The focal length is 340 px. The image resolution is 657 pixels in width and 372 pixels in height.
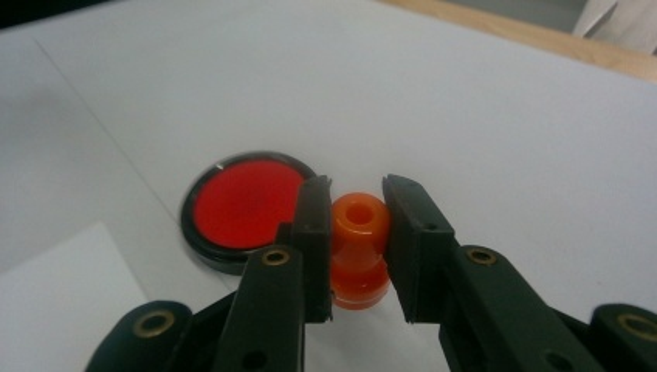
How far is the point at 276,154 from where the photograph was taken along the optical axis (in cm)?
18.3

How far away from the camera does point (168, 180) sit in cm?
19.3

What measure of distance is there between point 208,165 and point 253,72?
0.357 feet

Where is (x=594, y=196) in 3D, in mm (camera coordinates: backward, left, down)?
(-171, -136, 5)

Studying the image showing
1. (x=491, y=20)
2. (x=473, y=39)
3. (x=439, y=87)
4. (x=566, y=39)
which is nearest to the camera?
(x=439, y=87)

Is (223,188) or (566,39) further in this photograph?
(566,39)

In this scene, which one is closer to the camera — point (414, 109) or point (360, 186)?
point (360, 186)

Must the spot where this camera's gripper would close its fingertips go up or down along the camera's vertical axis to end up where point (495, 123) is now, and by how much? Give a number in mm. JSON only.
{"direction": "up", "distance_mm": 47}

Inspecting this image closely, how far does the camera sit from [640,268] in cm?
14.3

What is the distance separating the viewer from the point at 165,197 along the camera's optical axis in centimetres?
18.4

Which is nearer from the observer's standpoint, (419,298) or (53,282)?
(419,298)

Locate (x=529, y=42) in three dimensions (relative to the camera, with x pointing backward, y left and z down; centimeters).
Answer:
(-32.5, -19.6, -13.9)

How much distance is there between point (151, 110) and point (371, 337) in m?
0.21

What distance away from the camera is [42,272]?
0.15 metres

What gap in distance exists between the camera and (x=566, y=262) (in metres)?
0.15

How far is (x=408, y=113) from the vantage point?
0.23m

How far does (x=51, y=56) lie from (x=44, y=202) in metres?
0.20

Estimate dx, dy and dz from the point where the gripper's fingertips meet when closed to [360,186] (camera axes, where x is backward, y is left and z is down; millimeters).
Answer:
(-70, -9, -6)

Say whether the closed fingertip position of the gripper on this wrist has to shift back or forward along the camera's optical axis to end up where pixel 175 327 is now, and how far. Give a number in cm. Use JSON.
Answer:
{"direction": "back", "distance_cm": 5.7}

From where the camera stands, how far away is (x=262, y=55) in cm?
29.2

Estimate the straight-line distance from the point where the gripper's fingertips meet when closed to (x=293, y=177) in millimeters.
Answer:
66

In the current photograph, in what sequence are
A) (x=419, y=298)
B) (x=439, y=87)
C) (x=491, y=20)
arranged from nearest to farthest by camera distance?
(x=419, y=298) < (x=439, y=87) < (x=491, y=20)

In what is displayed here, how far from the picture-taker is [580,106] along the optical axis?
22.3 centimetres

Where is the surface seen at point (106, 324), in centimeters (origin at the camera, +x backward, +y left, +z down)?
(-13.7, 9.1, 5.7)

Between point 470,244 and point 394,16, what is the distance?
27.0 cm

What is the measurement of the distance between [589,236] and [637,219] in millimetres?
29

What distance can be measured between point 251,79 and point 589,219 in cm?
23.5
